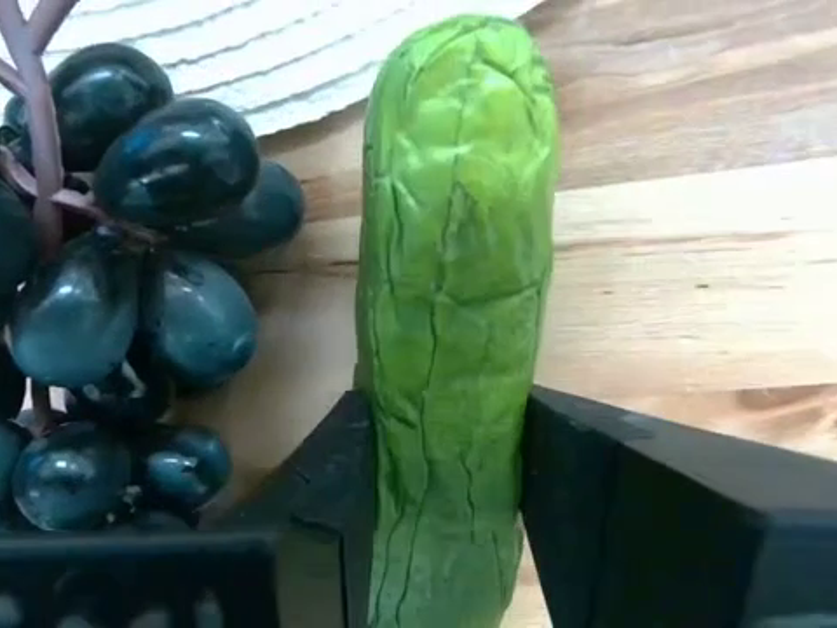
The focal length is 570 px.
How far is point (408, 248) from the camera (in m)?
0.08
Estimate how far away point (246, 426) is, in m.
0.14
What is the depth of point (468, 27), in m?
0.08
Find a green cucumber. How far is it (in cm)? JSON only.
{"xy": [461, 121], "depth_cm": 7.7}
